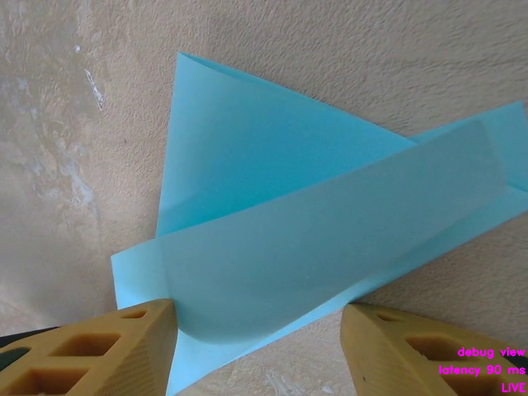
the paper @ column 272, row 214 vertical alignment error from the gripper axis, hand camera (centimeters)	up 3.2
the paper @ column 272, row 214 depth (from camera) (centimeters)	8.1
